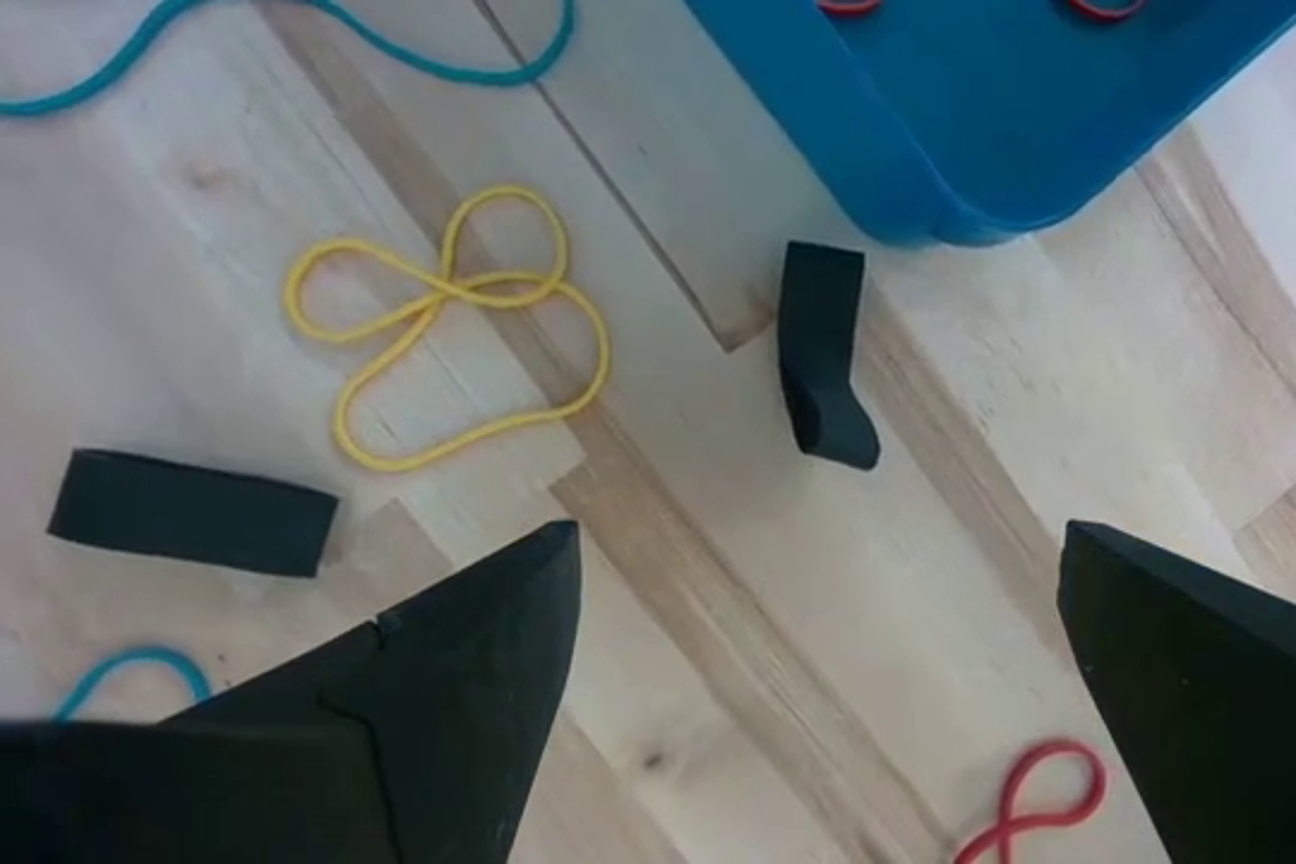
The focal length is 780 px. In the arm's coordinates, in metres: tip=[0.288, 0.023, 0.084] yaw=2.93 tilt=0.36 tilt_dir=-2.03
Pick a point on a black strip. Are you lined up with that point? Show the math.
Black strip: at (140, 505)
Where the gripper would land: (770, 498)
Gap right in the image ≈ -0.143 m
Gap up in the image ≈ 0.001 m
Image right, in the arm's axes = (cos(yaw), sin(yaw)) = (cos(2.93), sin(2.93)) = (-0.978, 0.210)
Image up, in the arm's axes = (-sin(yaw), cos(yaw)) = (-0.210, -0.978)
Move = gap right × image right + gap up × image up = -0.143 × (-0.978, 0.210) + 0.001 × (-0.210, -0.978) = (0.140, -0.031) m
Target = tip + move = (0.288, 0.023) + (0.140, -0.031) = (0.428, -0.008) m
Distance to move = √(0.140² + (-0.031)²) = 0.143 m
Lined up (within 0.02 m)? 0.143 ≥ 0.02, so no
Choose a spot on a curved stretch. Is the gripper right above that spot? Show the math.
Curved stretch: at (56, 104)
Where the gripper would land: (770, 498)
Gap right in the image ≈ -0.168 m
Gap up in the image ≈ 0.094 m
Image right, in the arm's axes = (cos(yaw), sin(yaw)) = (cos(2.93), sin(2.93)) = (-0.978, 0.210)
Image up, in the arm's axes = (-sin(yaw), cos(yaw)) = (-0.210, -0.978)
Move = gap right × image right + gap up × image up = -0.168 × (-0.978, 0.210) + 0.094 × (-0.210, -0.978) = (0.145, -0.127) m
Target = tip + move = (0.288, 0.023) + (0.145, -0.127) = (0.433, -0.104) m
Distance to move = √(0.145² + (-0.127)²) = 0.193 m
Lined up (within 0.02 m)? 0.193 ≥ 0.02, so no
